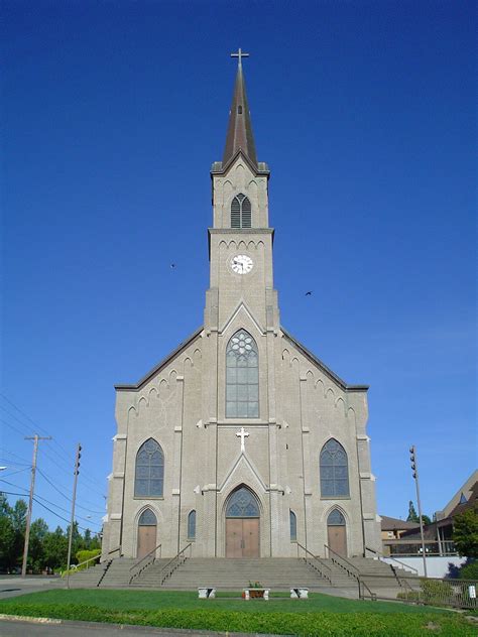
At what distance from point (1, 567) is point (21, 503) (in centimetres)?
1155

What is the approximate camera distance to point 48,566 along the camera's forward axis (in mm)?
68125

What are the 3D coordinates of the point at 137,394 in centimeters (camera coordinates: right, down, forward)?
(-620, 466, 3744)

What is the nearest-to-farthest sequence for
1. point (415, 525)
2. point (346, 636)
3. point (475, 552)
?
1. point (346, 636)
2. point (475, 552)
3. point (415, 525)

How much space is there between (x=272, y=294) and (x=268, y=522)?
13765 millimetres

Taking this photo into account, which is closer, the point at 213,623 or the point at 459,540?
the point at 213,623

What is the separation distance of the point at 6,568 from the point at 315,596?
49.4 metres

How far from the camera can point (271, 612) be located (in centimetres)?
1522

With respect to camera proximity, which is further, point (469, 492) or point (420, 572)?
point (469, 492)

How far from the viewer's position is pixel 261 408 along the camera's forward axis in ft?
118

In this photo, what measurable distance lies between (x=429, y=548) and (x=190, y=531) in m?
30.1

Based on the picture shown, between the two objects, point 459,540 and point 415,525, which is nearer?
point 459,540

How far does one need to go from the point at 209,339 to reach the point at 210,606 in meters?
21.0

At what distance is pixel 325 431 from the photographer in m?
36.8

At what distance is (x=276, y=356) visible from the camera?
123 feet

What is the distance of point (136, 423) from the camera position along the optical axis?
3675 centimetres

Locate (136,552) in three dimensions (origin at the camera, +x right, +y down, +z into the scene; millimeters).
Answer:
(-5746, 13163, 34375)

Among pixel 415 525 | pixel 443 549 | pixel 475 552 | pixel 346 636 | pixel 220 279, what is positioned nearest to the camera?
pixel 346 636

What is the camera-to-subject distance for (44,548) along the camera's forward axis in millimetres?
64750

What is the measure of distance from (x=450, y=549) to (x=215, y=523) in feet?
79.3

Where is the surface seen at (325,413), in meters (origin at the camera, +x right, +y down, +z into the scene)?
(5.26, 5.81, 37.34)

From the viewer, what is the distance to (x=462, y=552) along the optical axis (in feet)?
112

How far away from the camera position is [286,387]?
3772 cm
